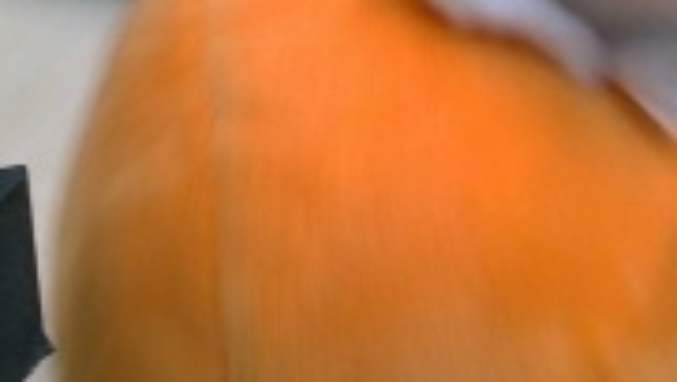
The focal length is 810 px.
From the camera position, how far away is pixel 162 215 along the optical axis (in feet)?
0.28

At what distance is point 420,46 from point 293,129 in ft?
0.06

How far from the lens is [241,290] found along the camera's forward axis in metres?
0.08

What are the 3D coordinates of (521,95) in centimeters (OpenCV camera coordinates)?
(2.0, -1.1, 9.2)

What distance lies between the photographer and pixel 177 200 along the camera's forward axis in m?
0.09

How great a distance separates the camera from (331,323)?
82mm

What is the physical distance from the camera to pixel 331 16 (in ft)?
0.31

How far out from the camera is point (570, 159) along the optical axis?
92mm

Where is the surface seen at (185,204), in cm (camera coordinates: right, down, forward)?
(-1.6, 0.1, 8.5)

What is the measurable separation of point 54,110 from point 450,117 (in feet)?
0.65

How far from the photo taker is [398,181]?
85mm

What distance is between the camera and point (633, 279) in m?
0.09

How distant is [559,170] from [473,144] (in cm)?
1.1

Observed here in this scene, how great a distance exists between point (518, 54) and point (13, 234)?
61 mm

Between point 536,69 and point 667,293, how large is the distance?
0.03 meters

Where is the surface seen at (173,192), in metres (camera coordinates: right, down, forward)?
(-0.018, 0.000, 0.086)

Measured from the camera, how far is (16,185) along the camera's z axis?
0.09m

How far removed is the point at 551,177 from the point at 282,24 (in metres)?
0.04
